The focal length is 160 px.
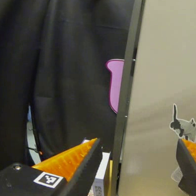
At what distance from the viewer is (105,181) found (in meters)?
0.414

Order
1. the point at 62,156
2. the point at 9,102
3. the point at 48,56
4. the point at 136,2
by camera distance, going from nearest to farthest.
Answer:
the point at 62,156 → the point at 136,2 → the point at 9,102 → the point at 48,56

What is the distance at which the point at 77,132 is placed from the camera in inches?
29.73

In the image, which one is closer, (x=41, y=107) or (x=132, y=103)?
(x=132, y=103)

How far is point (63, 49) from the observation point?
635 millimetres

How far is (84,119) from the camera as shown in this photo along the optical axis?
734 millimetres

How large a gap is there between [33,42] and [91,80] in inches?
11.85

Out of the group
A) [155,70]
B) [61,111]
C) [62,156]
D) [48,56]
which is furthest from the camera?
[61,111]

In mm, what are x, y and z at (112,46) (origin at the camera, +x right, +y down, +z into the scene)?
(52, -236, 614)

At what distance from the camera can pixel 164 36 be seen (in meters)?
0.189

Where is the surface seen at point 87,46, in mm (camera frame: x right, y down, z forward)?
(-52, -237, 628)

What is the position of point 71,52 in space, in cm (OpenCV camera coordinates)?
(-11.7, -20.9, 64.0)

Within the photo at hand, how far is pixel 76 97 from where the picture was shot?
27.60 inches

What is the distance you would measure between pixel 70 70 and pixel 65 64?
3.5 centimetres

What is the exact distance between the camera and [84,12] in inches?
22.87

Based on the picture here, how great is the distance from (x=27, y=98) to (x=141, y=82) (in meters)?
0.497

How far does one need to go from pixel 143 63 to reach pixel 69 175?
216 mm

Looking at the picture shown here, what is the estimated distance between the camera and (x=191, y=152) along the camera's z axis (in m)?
0.105

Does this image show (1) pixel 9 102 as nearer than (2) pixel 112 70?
Yes

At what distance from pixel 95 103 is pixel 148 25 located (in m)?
0.516

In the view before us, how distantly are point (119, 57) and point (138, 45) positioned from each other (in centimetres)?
37.7

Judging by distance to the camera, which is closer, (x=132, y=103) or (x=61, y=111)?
(x=132, y=103)

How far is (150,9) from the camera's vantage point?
8.55 inches
